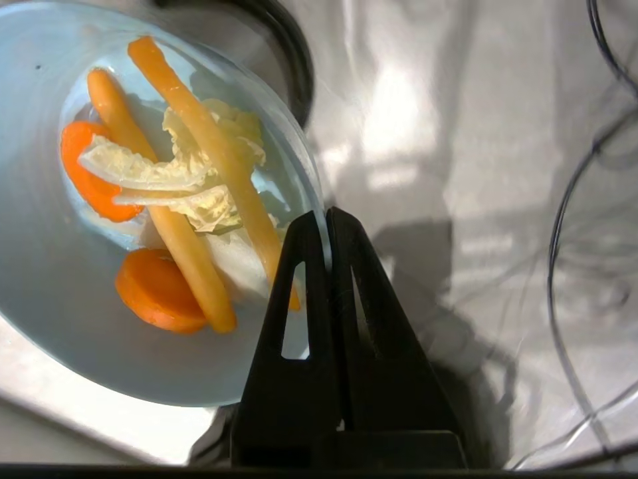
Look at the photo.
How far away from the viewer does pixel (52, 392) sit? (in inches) 39.8 in
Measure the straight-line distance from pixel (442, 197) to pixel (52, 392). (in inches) 40.5 in
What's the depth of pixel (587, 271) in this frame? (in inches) 25.8 in
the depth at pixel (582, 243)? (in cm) 62.9 cm
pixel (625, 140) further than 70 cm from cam Nope
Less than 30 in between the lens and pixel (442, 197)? Yep
